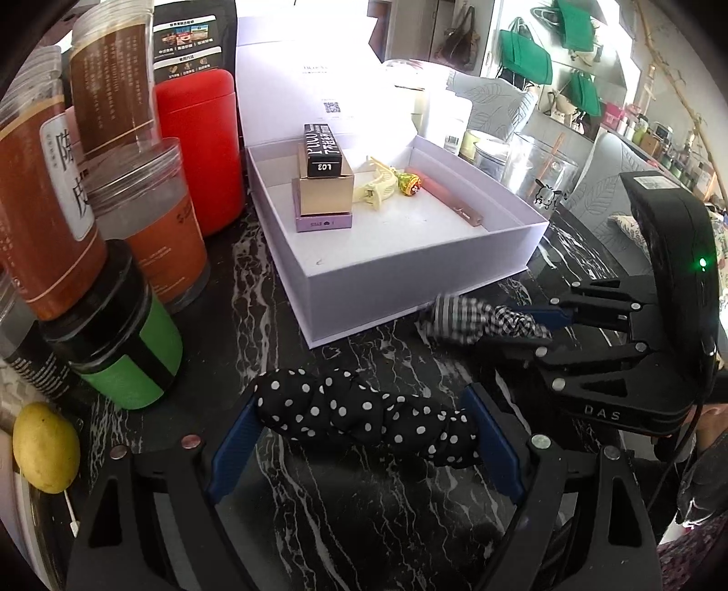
If I drew a straight line from the open lilac box at 410,268 to the green-banded jar at 123,346, how long would it be, in cm? Use a full sentence.
The distance from the open lilac box at 410,268 to the green-banded jar at 123,346 is 15.8 centimeters.
What's the distance between the red canister at 200,141 and the gold box at 323,182, in cm? Use a full sentence.
The vector from the red canister at 200,141 to the gold box at 323,182 has a length of 10.7 centimeters.
What is the distance between the camera and the open lilac box at 410,268, in cm? Use a full sentence.
Measured from the camera, the open lilac box at 410,268 is 15.7 centimeters away.
Compared with the surface at 240,534, is the red canister at 200,141 farther from the camera? True or false?
true
Using depth, how far is the surface at 576,158 from the surface at 285,300, in cm? Use a full sentence.
The distance of the surface at 576,158 from the surface at 285,300 is about 231.8 centimeters.
i need the depth for the surface at 447,247
I need it in cm. Use a full sentence.
The estimated depth of the surface at 447,247 from the camera is 15.8 centimeters.
